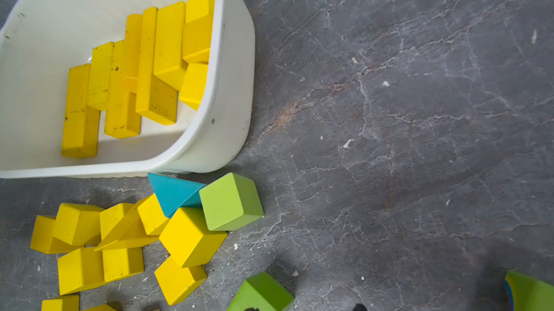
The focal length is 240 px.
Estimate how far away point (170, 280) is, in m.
0.19
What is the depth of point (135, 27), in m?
0.22
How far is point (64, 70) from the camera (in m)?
0.26
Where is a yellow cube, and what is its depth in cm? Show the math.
Location: (190, 242)
Endpoints: (171, 219), (212, 257)
Size in the image = √((212 − 171)² + (257 − 219)²) = 56 px
Actual size ≈ 4.1 cm
Distance = focal length × actual size ÷ size in the image = 240 × 4.1 ÷ 56 = 17.6 cm
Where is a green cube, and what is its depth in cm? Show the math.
Location: (231, 204)
Endpoints: (203, 210), (257, 194)
Size in the image = √((257 − 203)² + (210 − 194)²) = 56 px
Actual size ≈ 3.9 cm
Distance = focal length × actual size ÷ size in the image = 240 × 3.9 ÷ 56 = 16.7 cm
